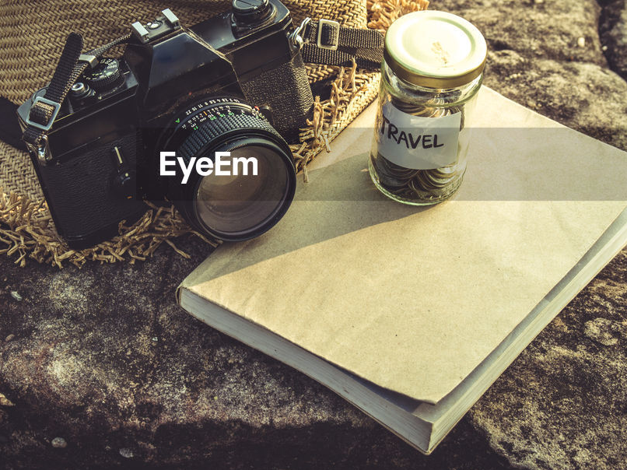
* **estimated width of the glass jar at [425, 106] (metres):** 0.04
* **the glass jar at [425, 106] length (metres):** 0.09
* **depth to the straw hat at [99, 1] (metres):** 0.43
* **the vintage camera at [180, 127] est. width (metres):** 0.14
